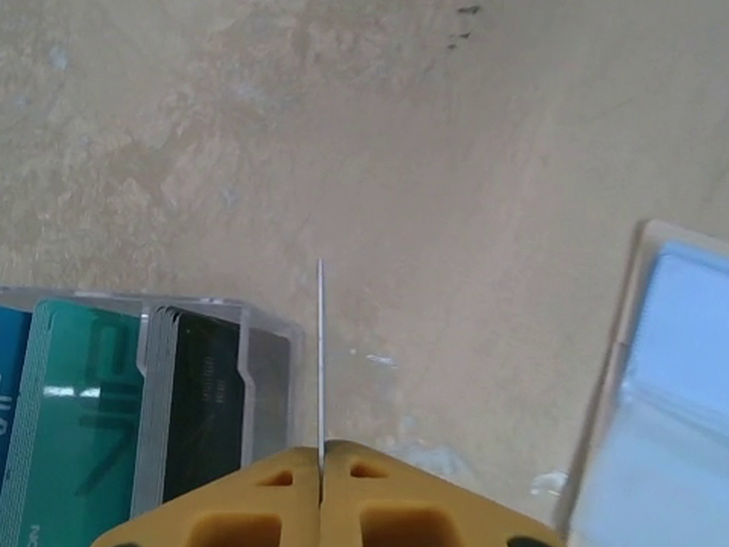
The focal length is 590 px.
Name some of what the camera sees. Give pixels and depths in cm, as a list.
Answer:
- card holder [706,409]: 24.0 cm

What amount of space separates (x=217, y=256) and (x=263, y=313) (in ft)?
0.11

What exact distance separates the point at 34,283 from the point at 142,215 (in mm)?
54

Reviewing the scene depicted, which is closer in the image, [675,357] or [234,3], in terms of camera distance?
[675,357]

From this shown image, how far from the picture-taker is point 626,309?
0.839 ft

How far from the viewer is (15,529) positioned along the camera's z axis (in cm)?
16.1

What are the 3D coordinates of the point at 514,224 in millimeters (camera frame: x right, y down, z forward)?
(65, -22, 265)

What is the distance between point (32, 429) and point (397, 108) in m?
0.20

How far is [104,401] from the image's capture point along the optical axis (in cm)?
18.6

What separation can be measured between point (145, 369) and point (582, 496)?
0.17 m

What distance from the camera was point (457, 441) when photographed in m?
0.23

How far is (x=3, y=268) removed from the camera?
0.24m

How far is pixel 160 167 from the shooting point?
264 millimetres

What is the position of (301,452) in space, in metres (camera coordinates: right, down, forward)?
(-0.009, 0.026, 0.087)

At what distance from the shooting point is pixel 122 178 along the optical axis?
0.26 meters

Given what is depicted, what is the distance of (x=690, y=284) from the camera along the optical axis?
0.26 metres

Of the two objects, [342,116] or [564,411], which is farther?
[342,116]

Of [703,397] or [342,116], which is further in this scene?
[342,116]
